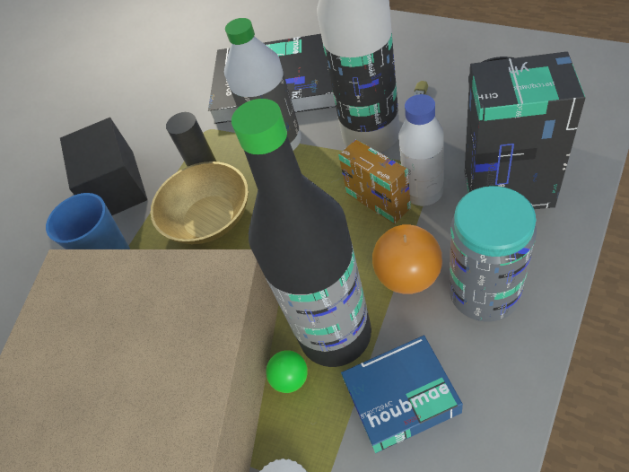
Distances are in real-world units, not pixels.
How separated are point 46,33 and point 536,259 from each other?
92.8 centimetres

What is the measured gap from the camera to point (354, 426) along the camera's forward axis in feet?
1.678

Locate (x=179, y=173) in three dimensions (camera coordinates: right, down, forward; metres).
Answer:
(-0.168, -0.078, 0.691)

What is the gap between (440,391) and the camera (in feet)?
1.599

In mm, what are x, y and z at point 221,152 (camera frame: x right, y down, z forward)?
(-126, -113, 751)

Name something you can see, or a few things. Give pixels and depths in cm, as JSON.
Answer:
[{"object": "box", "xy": [375, 180], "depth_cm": 59.1}, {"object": "cylinder", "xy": [189, 139], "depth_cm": 67.1}, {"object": "bottle", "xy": [423, 150], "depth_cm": 56.4}]

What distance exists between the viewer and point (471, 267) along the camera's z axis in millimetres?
470

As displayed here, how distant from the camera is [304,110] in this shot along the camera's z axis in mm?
768

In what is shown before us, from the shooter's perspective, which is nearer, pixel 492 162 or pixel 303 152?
pixel 492 162

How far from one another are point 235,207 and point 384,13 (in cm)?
28.3

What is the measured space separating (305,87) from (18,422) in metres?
0.516

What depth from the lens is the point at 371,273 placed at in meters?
0.601

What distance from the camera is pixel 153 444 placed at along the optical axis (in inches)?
17.52

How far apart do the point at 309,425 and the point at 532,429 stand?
0.658ft

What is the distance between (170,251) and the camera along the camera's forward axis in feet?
1.817

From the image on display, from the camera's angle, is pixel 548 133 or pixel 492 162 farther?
pixel 492 162

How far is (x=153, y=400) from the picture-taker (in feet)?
1.531

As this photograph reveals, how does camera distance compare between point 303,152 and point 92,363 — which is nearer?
point 92,363
